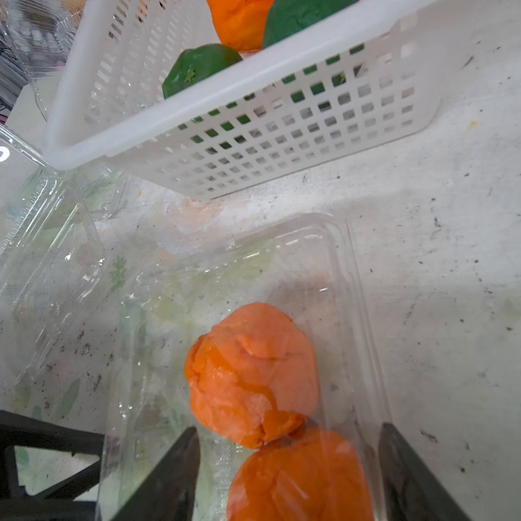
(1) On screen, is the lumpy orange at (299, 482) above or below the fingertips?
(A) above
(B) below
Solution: (B)
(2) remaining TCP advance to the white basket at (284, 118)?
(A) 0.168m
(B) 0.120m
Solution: (B)
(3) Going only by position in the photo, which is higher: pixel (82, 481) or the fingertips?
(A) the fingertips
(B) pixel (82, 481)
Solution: (A)
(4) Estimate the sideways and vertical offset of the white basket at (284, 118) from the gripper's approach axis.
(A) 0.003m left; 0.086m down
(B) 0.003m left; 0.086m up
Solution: (B)
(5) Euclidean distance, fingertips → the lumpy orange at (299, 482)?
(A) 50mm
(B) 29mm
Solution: (B)
